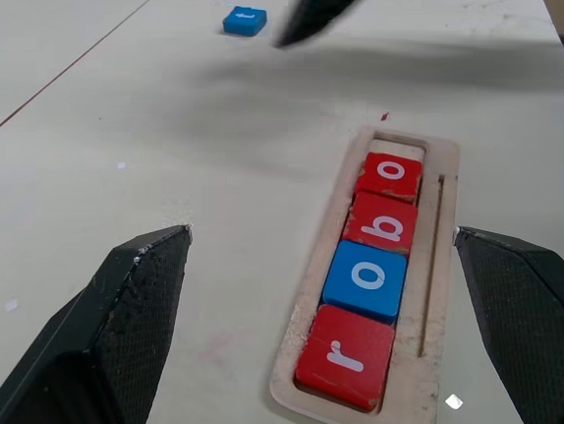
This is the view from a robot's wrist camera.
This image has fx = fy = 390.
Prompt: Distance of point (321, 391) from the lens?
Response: approx. 13.9 centimetres

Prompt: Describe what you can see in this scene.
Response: A pale tray on a whitish, marked tabletop holds a row of red and blue blocks with white letters on them, and another blue block lies farther away on the table. The dark gripper fingers are at the left and right edges of the view. A blurry dark object and its shadow appear near the top.

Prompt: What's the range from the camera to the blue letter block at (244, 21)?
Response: approx. 33.4 centimetres

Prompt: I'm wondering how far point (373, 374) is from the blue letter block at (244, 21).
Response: approx. 30.4 centimetres

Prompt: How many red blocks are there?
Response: Three red blocks.

